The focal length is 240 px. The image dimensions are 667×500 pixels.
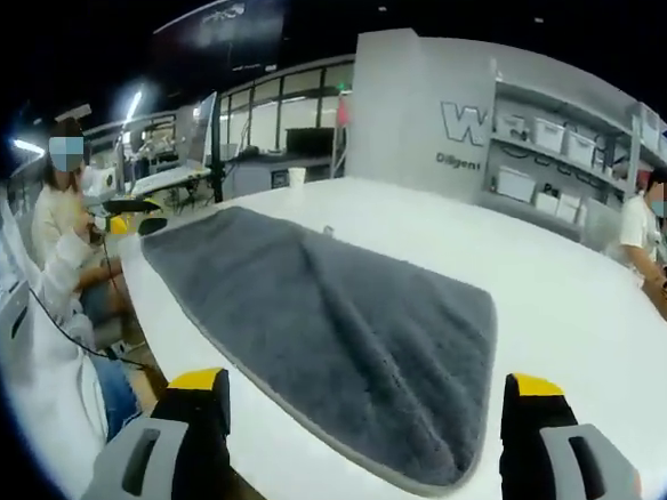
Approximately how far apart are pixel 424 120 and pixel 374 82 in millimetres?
760

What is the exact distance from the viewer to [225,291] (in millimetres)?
315

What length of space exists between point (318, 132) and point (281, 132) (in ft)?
4.098

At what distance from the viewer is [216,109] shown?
60.5 centimetres

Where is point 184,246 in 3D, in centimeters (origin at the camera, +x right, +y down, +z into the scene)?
(-32.0, -1.3, 44.8)

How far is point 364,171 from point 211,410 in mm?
2996

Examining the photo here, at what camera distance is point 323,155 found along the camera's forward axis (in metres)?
2.946

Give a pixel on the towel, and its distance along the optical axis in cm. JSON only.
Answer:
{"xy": [335, 317], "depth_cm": 27.5}

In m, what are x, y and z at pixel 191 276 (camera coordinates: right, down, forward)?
(-0.233, 0.039, 0.343)

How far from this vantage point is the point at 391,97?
7.738 ft

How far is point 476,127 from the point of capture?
205.2cm

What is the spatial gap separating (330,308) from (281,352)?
0.285ft

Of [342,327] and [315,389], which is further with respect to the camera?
[342,327]

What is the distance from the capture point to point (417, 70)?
6.856 feet

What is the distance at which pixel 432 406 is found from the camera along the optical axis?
0.163m

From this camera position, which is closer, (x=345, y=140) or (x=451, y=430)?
(x=451, y=430)

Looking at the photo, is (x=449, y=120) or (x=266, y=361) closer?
(x=266, y=361)

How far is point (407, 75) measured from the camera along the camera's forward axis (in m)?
2.170
